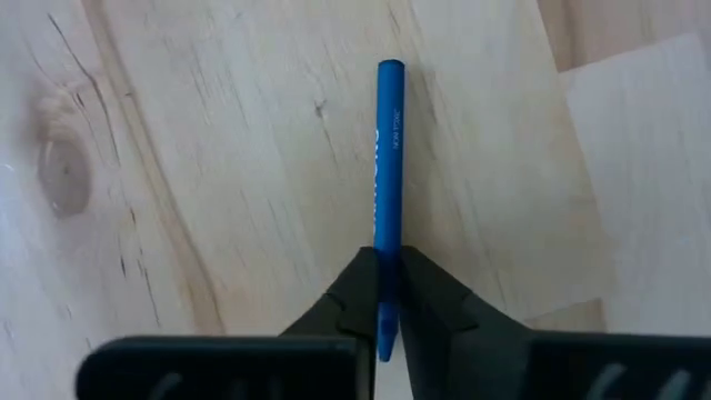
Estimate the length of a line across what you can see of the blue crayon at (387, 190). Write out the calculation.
Actual size ≈ 8.0 cm
Edges: (384, 361), (391, 59)
Size in the image = √((391 - 384)² + (361 - 59)²) = 302 px
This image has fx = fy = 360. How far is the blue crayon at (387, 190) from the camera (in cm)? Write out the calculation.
Depth = focal length · actual size / size in the image = 360 · 8.0 / 302 = 9.5 cm
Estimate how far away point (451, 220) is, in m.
0.099
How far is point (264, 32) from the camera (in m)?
0.097
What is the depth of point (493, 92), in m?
0.097
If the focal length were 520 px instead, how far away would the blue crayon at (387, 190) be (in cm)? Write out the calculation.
Depth = focal length · actual size / size in the image = 520 · 8.0 / 302 = 13.8 cm
